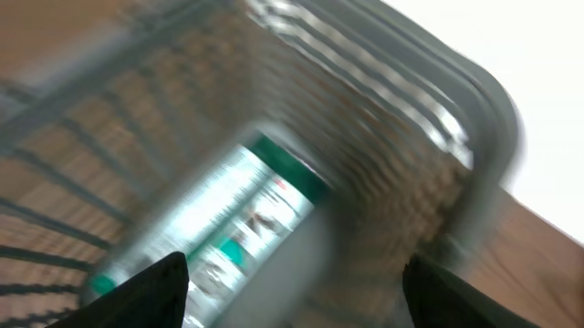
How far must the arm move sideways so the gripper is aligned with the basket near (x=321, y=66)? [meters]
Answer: 0.031 m right
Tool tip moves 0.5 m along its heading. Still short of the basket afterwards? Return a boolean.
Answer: false
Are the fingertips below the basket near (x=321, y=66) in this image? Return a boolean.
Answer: true
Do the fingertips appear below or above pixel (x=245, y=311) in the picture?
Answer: above
